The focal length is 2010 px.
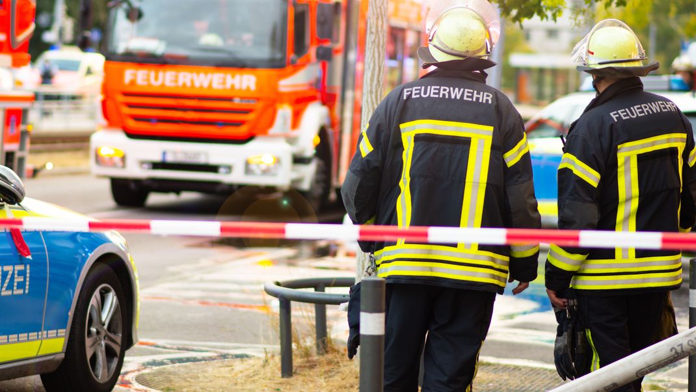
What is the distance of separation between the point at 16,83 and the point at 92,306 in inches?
392

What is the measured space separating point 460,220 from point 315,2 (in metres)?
17.3

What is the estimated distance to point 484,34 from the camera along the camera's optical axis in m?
7.28

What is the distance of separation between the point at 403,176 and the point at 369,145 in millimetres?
176

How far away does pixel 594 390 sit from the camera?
658 cm

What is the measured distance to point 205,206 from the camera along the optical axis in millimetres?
27532

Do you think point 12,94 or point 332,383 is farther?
point 12,94

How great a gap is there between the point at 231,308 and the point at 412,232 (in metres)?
8.17

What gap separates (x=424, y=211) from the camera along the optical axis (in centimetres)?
693

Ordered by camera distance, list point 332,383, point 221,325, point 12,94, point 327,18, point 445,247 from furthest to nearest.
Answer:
point 327,18 > point 12,94 > point 221,325 > point 332,383 > point 445,247

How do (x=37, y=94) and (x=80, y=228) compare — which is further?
(x=37, y=94)

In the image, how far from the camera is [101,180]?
34.7 m

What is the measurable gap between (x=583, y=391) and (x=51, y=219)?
264 cm

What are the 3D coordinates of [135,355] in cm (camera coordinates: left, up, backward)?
(126, -94, -1191)

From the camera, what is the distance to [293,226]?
7.51m

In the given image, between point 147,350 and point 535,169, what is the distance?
8.71 meters

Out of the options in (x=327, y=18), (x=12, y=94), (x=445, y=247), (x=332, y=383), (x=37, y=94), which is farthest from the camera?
(x=37, y=94)

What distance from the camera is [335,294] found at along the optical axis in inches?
384

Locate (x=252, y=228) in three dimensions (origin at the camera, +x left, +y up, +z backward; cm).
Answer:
(35, -12, -730)

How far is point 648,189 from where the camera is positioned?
7570 mm

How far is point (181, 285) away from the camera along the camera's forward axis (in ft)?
53.8

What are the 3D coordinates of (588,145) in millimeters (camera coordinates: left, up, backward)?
(-897, 188, -7513)

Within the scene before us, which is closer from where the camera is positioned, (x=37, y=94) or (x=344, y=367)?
(x=344, y=367)
